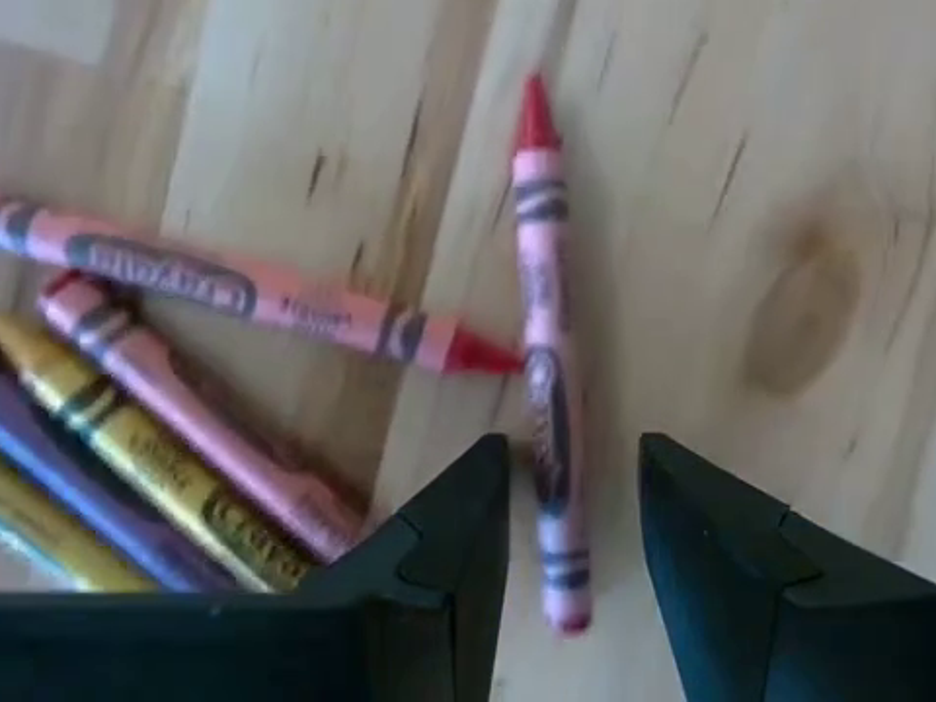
If someone viewed this photo upside down, would the yellow crayon located at (147, 455) look higher than the red crayon located at (258, 291) to them? Answer: yes
If detections are sorted by top-left-origin y in ascending order, which comes first, the pink crayon located at (186, 398) or the red crayon located at (258, 291)? Answer: the red crayon
If a hook dragged the yellow crayon located at (147, 455) horizontally until it reached the nearer side edge of the picture, would it move left or right? Answer: left
Is the claim 'the red crayon located at (258, 291) is not on the left side of the photo' correct? Answer: no
On which side of the yellow crayon located at (147, 455), right or left as the camera sees it, should a brace go so it doesn't tip when the gripper pushes it sideways? Answer: left
